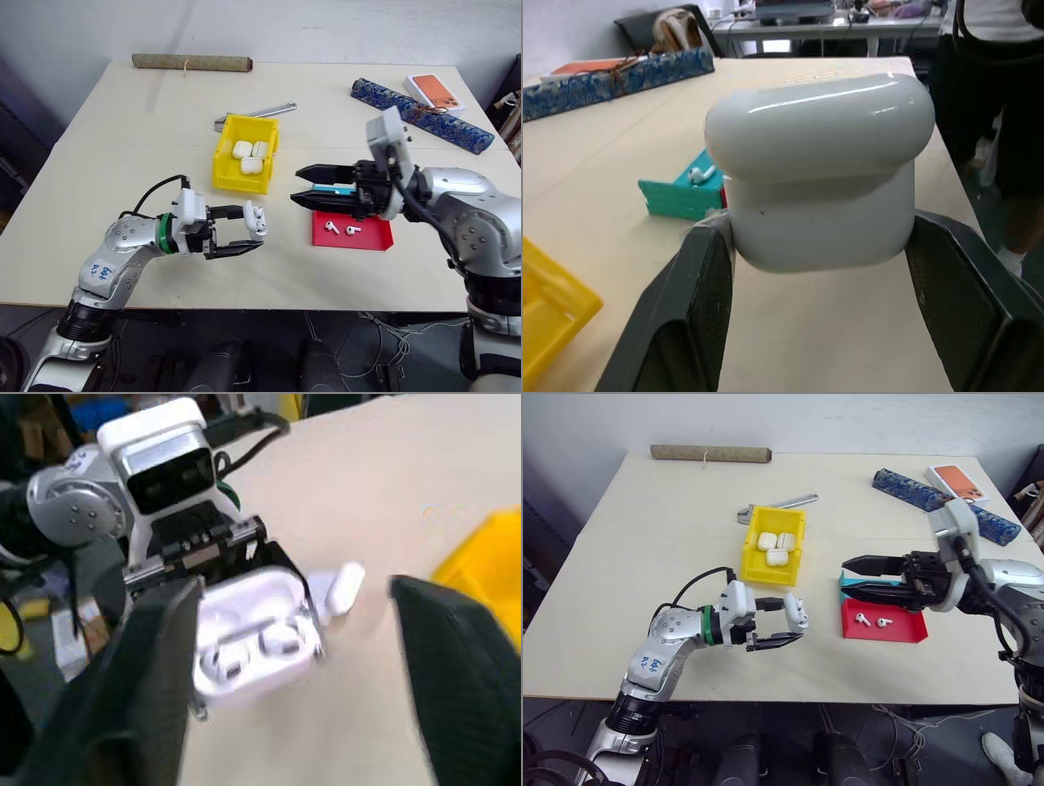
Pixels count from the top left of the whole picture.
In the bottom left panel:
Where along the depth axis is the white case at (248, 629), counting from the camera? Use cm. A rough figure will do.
17 centimetres.

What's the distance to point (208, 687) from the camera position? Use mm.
159 millimetres.

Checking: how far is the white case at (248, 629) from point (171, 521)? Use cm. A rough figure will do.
9 centimetres.

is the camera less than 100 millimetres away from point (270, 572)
No.

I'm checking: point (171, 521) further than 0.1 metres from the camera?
Yes.

